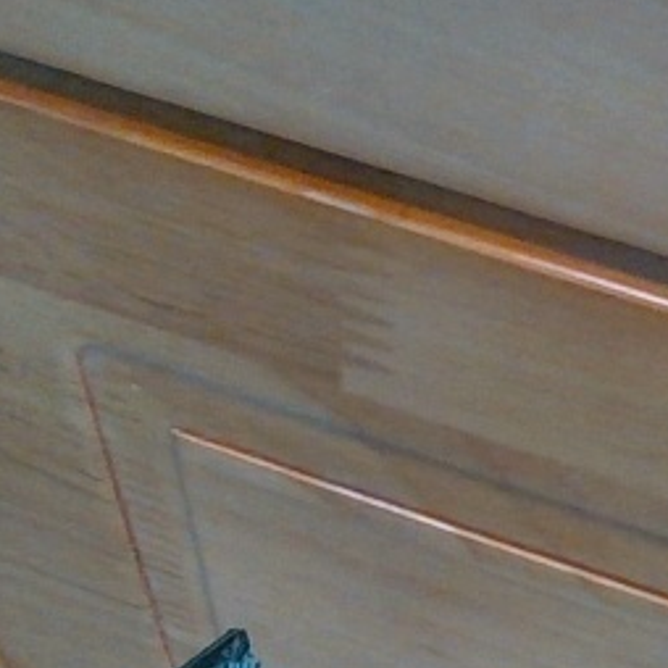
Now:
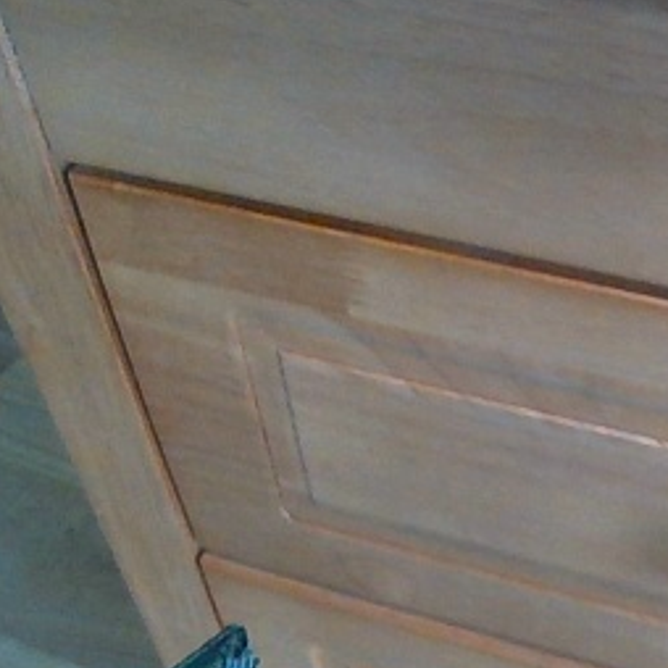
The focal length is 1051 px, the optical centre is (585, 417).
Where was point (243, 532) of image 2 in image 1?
out of view
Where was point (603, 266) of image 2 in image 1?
out of view
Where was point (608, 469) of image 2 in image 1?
out of view
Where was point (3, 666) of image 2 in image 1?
out of view
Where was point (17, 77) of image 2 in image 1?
out of view
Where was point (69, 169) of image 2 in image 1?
out of view
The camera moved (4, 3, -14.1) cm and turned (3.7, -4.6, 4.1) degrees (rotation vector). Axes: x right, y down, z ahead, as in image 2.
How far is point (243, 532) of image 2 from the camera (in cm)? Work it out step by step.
In image 1: out of view, so can't triangulate
Depth: about 33.3 cm
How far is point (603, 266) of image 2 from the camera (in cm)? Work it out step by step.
In image 1: out of view, so can't triangulate
Depth: about 21.7 cm
